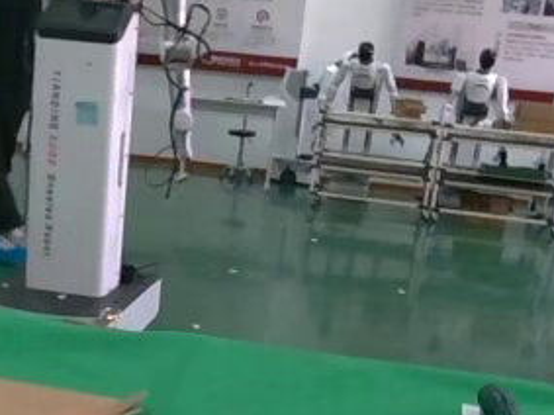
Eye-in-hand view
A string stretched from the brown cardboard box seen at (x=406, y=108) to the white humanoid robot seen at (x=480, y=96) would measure 0.584 m.
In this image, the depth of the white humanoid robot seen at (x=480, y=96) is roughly 6.103 m.
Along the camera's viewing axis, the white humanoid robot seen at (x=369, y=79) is 6.186 m out.
